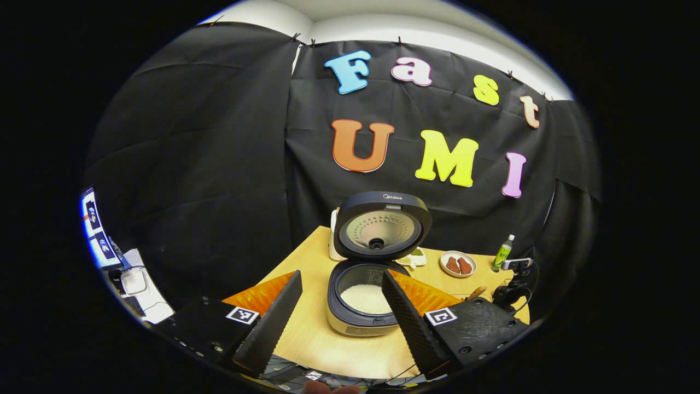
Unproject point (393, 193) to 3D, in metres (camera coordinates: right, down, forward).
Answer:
(0.086, -0.014, 0.328)

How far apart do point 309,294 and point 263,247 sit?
0.560m

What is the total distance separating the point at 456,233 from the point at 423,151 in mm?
559

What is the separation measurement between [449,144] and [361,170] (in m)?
0.487

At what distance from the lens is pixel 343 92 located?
761mm

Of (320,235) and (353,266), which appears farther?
(320,235)

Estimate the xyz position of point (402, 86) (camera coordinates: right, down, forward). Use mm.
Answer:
(275, -668, 689)

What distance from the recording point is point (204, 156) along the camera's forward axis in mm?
499

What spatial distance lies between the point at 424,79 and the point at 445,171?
577 mm

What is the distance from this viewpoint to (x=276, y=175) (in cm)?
86.9

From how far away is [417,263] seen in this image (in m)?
0.647

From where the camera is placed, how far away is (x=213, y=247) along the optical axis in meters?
0.610

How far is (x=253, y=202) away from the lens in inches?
30.62

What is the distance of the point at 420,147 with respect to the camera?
0.788 m

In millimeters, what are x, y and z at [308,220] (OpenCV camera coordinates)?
(-243, 135, 1018)

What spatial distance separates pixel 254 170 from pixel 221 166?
0.177m

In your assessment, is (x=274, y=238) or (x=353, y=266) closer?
(x=353, y=266)

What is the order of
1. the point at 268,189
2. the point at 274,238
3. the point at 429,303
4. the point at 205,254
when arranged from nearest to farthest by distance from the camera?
the point at 429,303
the point at 205,254
the point at 268,189
the point at 274,238

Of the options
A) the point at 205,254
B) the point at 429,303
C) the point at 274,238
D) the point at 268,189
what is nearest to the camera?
the point at 429,303

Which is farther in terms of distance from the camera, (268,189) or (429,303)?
(268,189)

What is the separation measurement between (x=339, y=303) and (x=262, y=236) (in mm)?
721

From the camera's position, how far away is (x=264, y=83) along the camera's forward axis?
595 mm

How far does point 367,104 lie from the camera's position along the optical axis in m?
0.767
